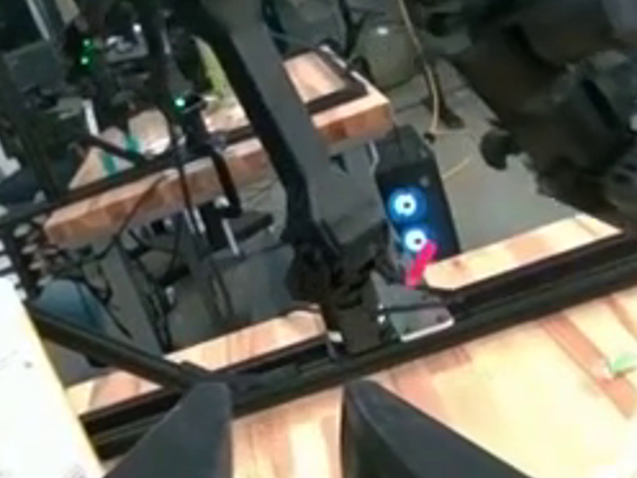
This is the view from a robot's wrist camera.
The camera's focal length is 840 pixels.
Of the spot at <543, 296> and the spot at <419, 106>, the camera is closer to the spot at <543, 296>.
Seen from the camera, the spot at <50, 265> lies at a depth of 185.1 centimeters.
From where the picture was taken, the spot at <538, 60> is about 52.1 centimeters away.
In the comparison between the spot at <340, 75> and the spot at <443, 299>, the closer to the camera is the spot at <443, 299>.
